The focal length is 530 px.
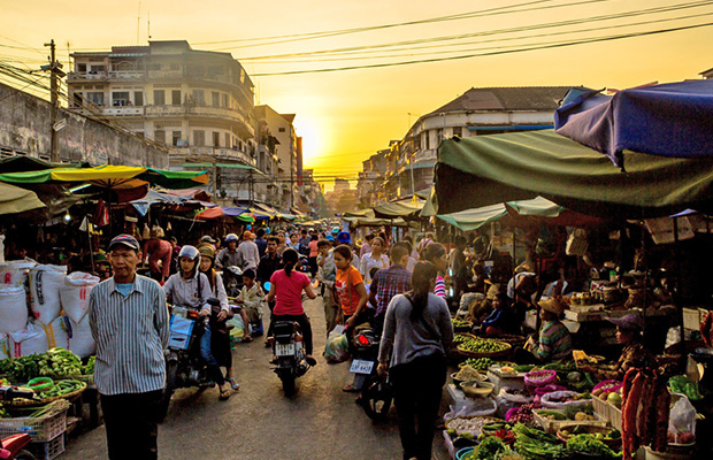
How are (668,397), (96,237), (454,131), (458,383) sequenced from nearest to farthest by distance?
(668,397) → (458,383) → (96,237) → (454,131)

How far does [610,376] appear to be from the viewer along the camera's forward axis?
6172 mm

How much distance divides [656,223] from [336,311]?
17.1 feet

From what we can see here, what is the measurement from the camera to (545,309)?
7312 millimetres

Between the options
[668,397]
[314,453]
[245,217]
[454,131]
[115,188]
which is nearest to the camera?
[668,397]

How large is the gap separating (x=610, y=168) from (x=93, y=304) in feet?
12.2

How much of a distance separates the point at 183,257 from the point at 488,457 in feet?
13.6

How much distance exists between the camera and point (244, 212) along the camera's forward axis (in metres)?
27.0

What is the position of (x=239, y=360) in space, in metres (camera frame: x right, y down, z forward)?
(-2.07, 2.32, 9.41)

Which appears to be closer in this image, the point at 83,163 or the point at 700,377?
the point at 700,377

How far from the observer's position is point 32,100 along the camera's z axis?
15.5 metres

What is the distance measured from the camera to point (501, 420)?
582 cm

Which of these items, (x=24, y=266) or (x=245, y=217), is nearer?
(x=24, y=266)

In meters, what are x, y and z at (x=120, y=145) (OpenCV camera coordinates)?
(-9.40, -3.36, 21.06)

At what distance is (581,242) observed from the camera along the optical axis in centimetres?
1019

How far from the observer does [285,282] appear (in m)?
7.77

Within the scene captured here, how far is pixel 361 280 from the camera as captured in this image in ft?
24.6

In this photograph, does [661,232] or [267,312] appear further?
[267,312]

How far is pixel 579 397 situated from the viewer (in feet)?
19.1

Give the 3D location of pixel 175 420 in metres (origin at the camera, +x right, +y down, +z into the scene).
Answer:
(-2.17, 2.28, 6.34)

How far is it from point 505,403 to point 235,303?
595 cm

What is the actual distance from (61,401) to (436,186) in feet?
14.3

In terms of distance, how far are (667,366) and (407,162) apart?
54.2 meters
